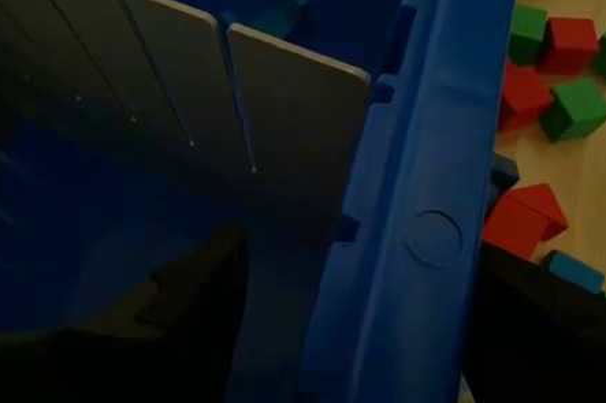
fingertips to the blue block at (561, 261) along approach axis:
12 centimetres
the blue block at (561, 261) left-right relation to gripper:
Right
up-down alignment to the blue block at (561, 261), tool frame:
Down: 9 centimetres
